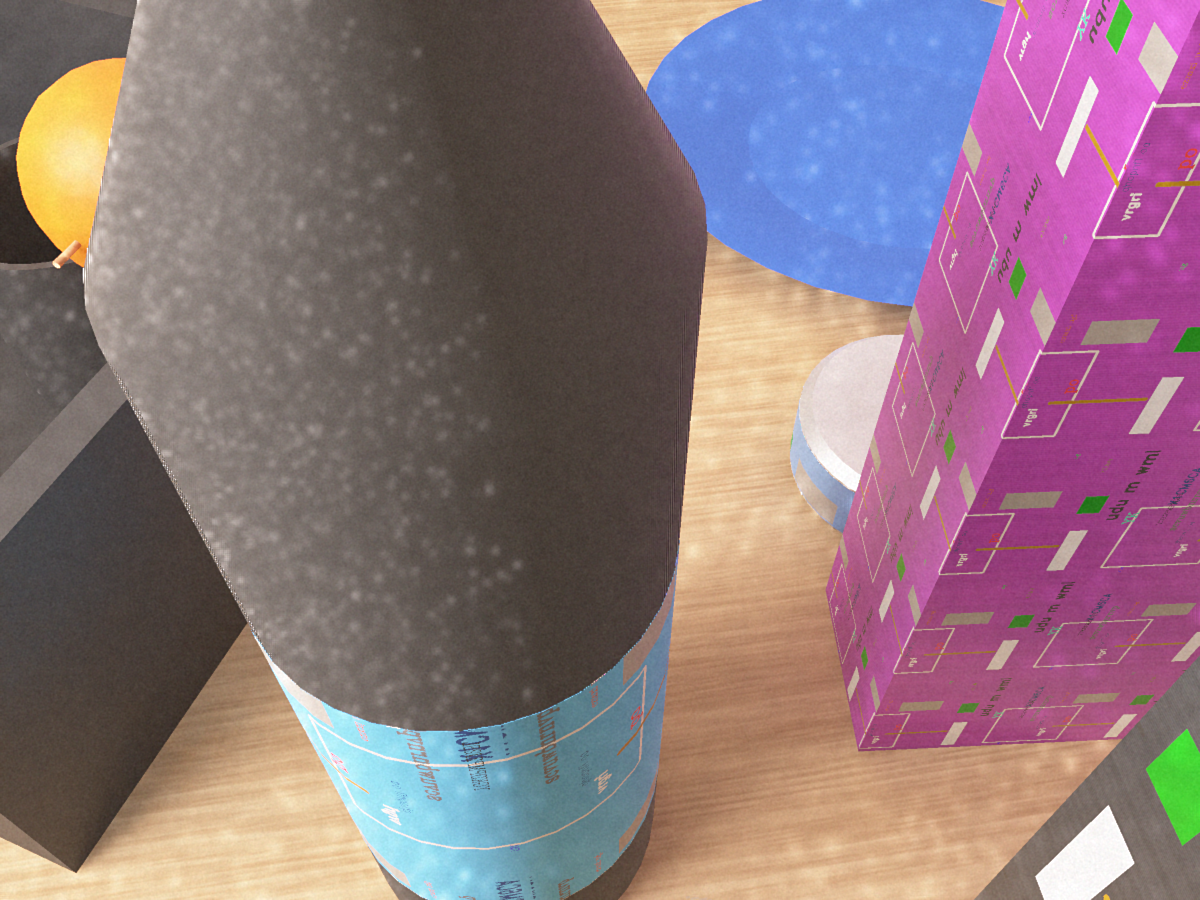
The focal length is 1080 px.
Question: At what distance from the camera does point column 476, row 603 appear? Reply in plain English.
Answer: Roughly 0.156 m from the viewpoint.

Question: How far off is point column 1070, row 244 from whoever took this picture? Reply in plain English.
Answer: 0.186 m, roughly.

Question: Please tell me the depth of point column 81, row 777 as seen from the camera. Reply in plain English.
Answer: The depth is 0.313 m.

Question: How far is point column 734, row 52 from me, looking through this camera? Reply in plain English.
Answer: It's 0.572 m away.

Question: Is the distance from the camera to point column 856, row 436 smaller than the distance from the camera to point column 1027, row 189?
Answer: No

